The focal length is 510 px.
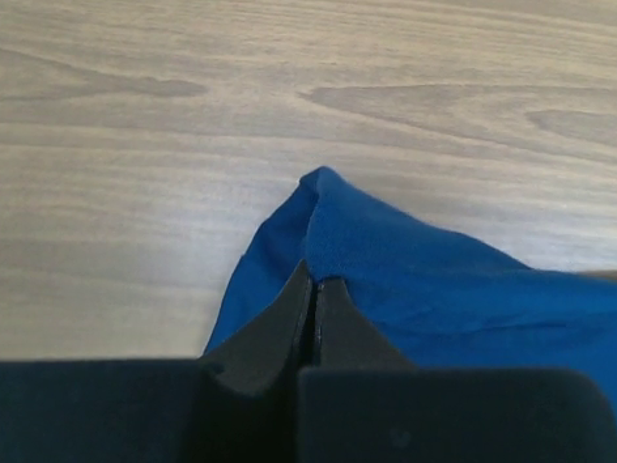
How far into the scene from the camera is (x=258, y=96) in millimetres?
269

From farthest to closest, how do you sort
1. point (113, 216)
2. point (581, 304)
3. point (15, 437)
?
point (113, 216) → point (581, 304) → point (15, 437)

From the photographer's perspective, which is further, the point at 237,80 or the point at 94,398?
the point at 237,80

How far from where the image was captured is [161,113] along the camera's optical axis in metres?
0.270

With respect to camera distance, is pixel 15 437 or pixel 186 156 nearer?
pixel 15 437

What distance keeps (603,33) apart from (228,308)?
252 millimetres

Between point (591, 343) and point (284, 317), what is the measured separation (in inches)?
8.68

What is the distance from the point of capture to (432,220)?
268 millimetres

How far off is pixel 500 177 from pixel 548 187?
2.7 cm

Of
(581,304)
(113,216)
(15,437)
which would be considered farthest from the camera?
(113,216)

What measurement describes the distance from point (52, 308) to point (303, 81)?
0.174 meters

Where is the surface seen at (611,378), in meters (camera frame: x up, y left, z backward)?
(-0.076, -0.155, -0.256)

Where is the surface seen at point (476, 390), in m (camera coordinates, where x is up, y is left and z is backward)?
(-0.010, -0.010, -0.032)

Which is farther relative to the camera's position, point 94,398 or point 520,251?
point 520,251

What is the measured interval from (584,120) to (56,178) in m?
0.283

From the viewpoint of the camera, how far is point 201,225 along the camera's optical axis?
0.269 metres

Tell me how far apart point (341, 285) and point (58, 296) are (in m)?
0.202

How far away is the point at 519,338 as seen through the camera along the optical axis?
25.4 centimetres

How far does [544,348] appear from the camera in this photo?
0.835 ft

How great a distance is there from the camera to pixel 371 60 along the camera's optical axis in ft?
0.882

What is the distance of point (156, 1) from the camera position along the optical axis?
0.270m

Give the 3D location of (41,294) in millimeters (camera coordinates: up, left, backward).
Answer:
(-32, 136, -270)

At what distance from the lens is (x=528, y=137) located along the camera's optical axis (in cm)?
26.8
